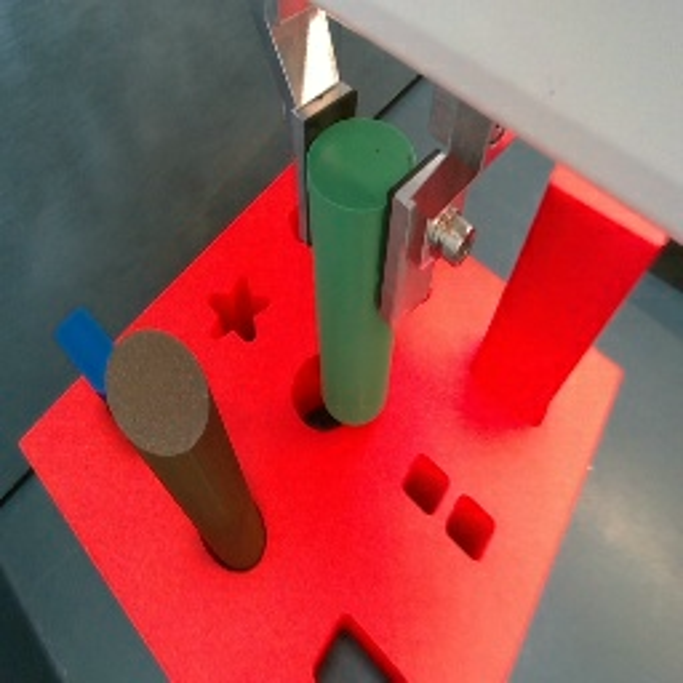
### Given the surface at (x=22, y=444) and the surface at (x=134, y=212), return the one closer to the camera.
surface at (x=22, y=444)

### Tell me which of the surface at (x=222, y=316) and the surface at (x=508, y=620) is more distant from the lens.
surface at (x=222, y=316)

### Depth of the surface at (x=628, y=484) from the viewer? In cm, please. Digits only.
25.4

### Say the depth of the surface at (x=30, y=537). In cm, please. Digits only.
23.9

